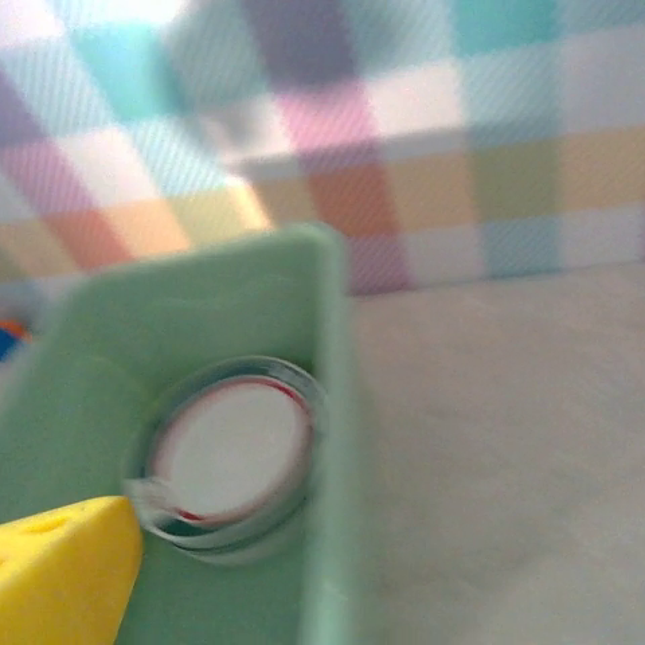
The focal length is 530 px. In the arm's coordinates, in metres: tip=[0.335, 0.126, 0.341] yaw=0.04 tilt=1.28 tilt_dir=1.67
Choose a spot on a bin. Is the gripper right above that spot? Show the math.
Bin: at (96, 336)
Where the gripper would land: below the picture
Gap right in the picture ≈ -0.294 m
Gap up in the picture ≈ 0.273 m
Picture right, in the arm's axes = (cos(yaw), sin(yaw)) = (cos(0.04), sin(0.04)) = (0.999, 0.040)
Picture up, in the arm's axes = (-sin(yaw), cos(yaw)) = (-0.040, 0.999)
Move = gap right × picture right + gap up × picture up = -0.294 × (0.999, 0.040) + 0.273 × (-0.040, 0.999) = (-0.305, 0.261) m
Goal = tip + move = (0.335, 0.126) + (-0.305, 0.261) = (0.030, 0.387) m
Length of the move = √((-0.305)² + 0.261²) = 0.401 m
Lined up (within 0.02 m)? 0.401 ≥ 0.02, so no
